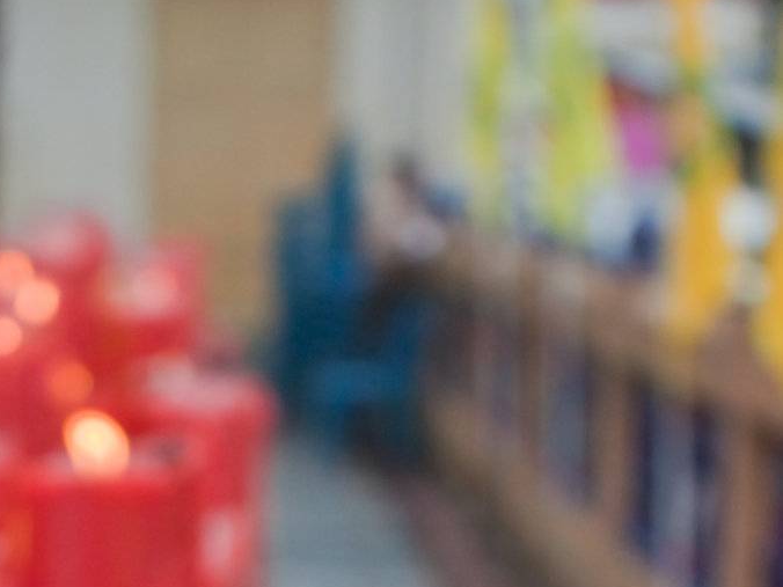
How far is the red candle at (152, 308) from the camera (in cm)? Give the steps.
Edges: (145, 253), (145, 367)
Real span ≈ 8.1 cm
Span in the image = 367 − 253 = 114 px
Focal length ≈ 9760 px
Depth = focal length × real span ÷ span in the image = 9760 × 8.1 ÷ 114 = 693.5 cm
